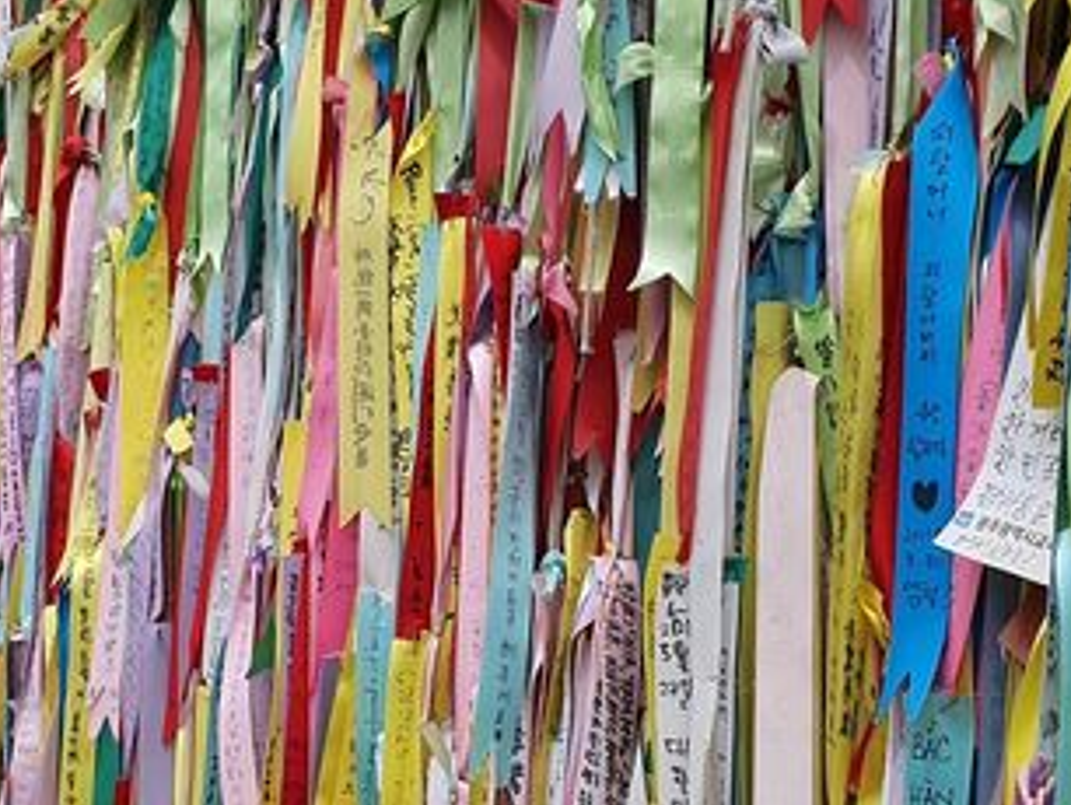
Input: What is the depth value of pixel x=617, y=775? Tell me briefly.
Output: Roughly 2.3 m from the viewpoint.
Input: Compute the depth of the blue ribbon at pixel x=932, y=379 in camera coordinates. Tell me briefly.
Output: Looks like 2.2 m.
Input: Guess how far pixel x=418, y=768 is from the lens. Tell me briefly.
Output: Roughly 2.5 m.
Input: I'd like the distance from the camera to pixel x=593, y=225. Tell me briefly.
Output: Its depth is about 2.4 m.
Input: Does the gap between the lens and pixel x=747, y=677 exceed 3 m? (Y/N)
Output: N
